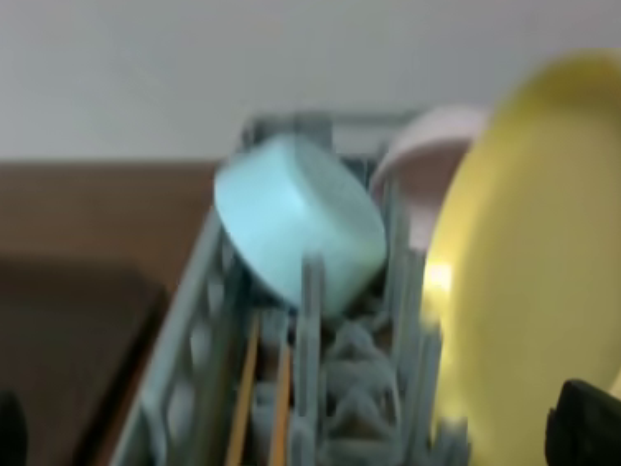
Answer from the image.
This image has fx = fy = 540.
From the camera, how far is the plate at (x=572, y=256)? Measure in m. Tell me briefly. 0.241 m, roughly.
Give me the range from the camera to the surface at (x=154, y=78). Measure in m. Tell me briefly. Maybe 0.570 m.
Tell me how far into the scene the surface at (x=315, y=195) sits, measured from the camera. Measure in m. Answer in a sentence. I'd say 0.295 m.
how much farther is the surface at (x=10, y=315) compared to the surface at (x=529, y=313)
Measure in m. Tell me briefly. Approximately 0.111 m.
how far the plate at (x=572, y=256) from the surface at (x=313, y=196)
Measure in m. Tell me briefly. Best guess: 0.128 m.
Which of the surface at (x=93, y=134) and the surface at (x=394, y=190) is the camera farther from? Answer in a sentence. It would be the surface at (x=93, y=134).
